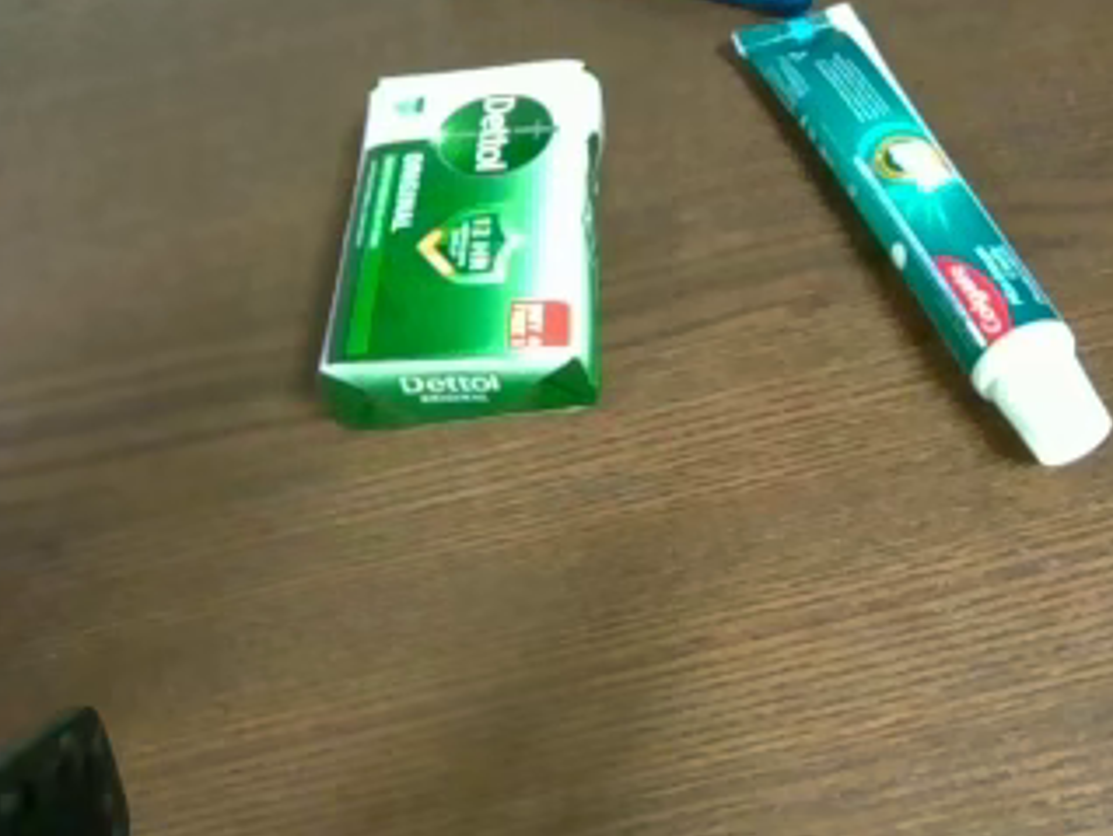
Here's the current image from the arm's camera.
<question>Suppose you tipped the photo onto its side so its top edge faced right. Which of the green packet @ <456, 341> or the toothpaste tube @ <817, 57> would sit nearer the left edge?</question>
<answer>The green packet.</answer>
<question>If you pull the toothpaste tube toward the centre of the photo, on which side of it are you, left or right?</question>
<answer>Left.</answer>
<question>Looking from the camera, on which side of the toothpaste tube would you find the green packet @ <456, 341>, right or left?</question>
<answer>Left.</answer>
